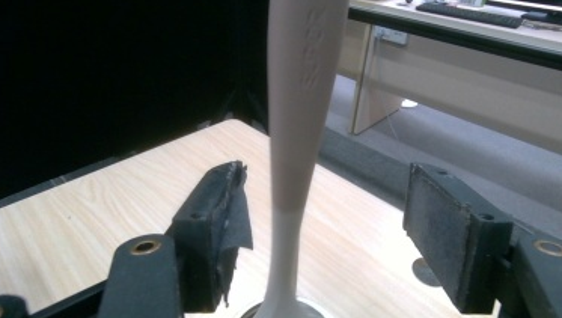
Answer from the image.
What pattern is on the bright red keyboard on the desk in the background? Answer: The keyboard in the background is black, not bright red.
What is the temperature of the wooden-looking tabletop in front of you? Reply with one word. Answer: Unknown
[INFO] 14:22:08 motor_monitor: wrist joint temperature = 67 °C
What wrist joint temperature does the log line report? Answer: 67 °C
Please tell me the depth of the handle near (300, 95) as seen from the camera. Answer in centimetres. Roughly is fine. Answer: The handle near (300, 95) sits about 11 cm away.
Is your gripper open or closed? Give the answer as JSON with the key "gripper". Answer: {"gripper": "open"}
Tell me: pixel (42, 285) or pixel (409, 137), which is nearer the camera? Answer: Pixel (42, 285) is in front.
